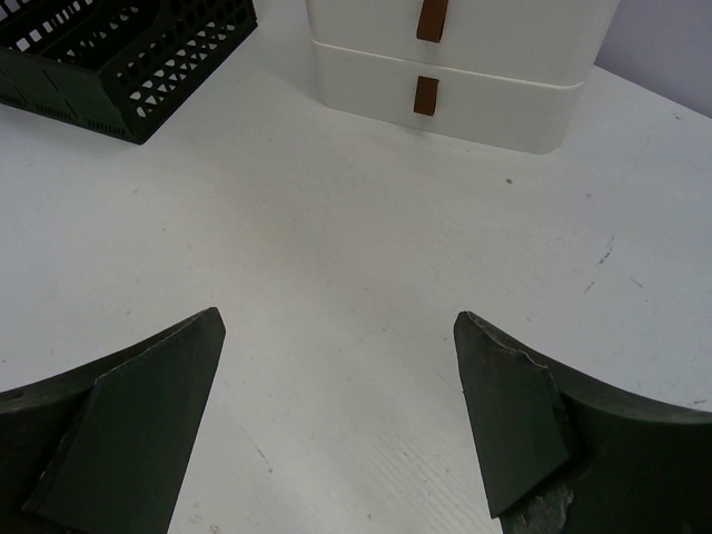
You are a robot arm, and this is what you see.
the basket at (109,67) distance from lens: 41.9 centimeters
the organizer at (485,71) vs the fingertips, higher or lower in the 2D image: higher
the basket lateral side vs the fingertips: left
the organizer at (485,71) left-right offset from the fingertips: right by 12.0 centimeters
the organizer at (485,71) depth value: 38.7 centimeters
